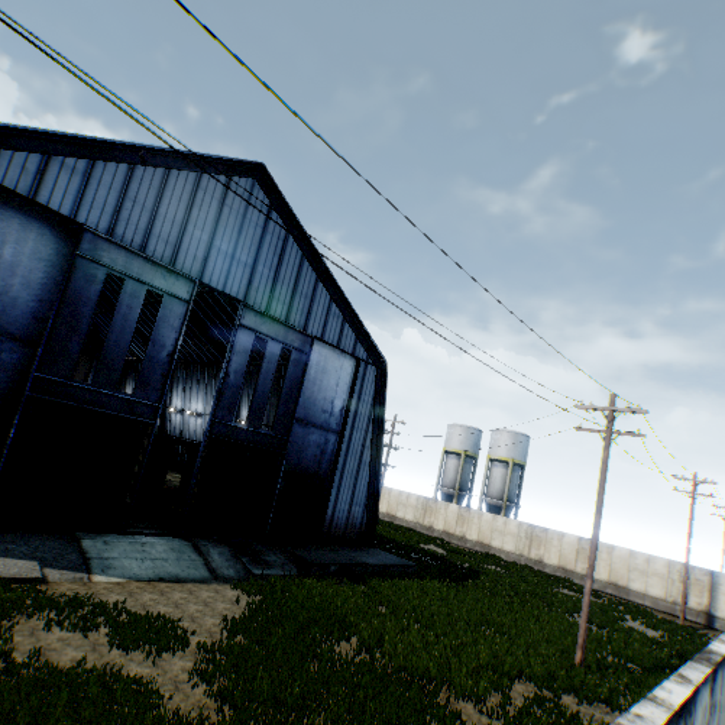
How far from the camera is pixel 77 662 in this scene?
8345mm

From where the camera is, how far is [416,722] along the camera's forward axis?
9.59 metres

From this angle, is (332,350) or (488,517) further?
(488,517)

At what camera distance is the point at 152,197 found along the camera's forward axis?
1807 cm

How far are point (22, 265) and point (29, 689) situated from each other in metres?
13.2

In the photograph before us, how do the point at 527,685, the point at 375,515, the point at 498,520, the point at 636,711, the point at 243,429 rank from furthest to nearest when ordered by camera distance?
the point at 498,520 → the point at 375,515 → the point at 243,429 → the point at 527,685 → the point at 636,711

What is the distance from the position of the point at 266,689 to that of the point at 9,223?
1612cm

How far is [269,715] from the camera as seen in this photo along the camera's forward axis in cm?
881

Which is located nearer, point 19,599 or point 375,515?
point 19,599

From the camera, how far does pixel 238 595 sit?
47.3 feet

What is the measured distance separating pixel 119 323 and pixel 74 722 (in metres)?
13.1

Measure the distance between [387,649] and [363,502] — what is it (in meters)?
14.6

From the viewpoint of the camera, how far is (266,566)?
61.6 feet

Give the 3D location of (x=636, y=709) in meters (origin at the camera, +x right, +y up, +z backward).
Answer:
(2.14, -2.74, -3.65)

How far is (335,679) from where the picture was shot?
34.1ft

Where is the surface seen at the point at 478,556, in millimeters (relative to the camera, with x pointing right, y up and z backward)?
(9032, -15387, -36488)

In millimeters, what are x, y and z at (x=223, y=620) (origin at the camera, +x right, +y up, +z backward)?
(-4029, -7455, -12796)

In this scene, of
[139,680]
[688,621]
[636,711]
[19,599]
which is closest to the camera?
[636,711]

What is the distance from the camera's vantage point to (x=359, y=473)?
27.1m

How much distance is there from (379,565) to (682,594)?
2146cm

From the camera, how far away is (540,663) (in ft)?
48.8

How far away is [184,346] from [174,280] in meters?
26.3

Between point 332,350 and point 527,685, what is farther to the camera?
point 332,350
